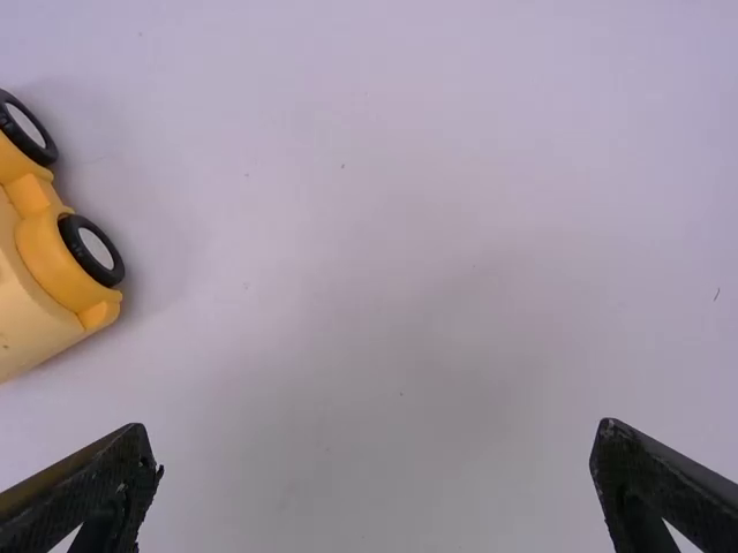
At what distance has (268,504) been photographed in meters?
0.16

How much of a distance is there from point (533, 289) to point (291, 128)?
0.11m

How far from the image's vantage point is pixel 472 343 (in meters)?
0.17

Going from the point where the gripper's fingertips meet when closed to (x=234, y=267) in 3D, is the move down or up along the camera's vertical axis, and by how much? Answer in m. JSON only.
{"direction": "up", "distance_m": 0.040}

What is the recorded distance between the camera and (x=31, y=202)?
0.14 metres

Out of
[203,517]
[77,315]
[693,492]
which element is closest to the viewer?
[693,492]

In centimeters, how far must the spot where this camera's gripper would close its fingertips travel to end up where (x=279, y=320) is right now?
8.3

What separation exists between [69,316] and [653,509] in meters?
0.15

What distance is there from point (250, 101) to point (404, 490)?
15.7cm

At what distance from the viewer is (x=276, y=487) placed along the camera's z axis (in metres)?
0.16

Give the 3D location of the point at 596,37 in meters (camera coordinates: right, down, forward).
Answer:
(0.093, -0.101, 0.184)

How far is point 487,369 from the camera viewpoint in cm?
17.3

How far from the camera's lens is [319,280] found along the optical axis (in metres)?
0.17

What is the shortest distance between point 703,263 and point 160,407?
22.0 centimetres

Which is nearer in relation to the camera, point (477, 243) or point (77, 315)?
point (77, 315)

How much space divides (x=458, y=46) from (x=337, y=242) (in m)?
0.09

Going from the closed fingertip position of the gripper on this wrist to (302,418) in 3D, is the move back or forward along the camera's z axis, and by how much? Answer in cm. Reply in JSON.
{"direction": "forward", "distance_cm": 7.1}

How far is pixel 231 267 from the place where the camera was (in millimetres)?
167

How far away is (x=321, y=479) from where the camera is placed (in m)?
0.17

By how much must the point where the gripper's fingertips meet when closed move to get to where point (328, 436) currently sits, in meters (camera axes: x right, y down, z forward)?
(-0.016, 0.022, 0.072)

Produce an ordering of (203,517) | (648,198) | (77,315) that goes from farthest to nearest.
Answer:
(648,198)
(203,517)
(77,315)

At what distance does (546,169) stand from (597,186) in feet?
0.07

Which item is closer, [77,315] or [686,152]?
[77,315]

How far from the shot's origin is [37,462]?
158mm

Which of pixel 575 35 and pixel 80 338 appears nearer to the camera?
pixel 80 338

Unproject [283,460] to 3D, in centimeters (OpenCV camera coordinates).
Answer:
(-3.2, 6.5, 16.5)

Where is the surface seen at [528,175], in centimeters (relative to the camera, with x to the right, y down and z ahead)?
(6.3, -4.2, 17.9)
